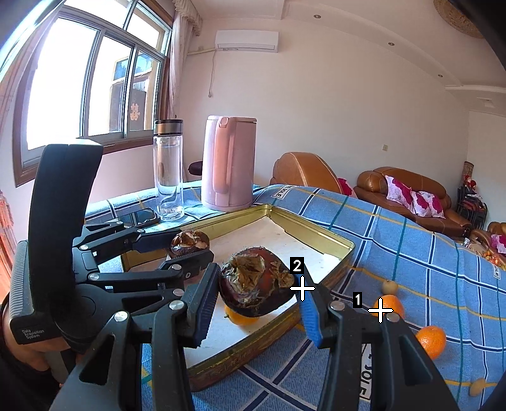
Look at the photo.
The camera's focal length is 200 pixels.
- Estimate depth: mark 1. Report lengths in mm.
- Roughly 170 mm.
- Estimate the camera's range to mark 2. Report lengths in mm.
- Maybe 95 mm.
